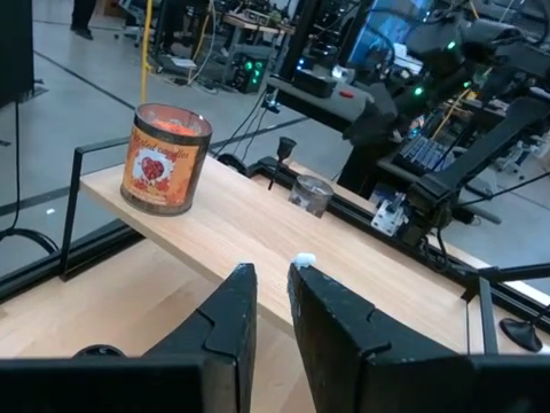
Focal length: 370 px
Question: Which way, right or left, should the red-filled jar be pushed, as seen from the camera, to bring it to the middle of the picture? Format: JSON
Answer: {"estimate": "right"}

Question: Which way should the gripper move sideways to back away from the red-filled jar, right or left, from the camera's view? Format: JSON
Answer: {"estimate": "right"}

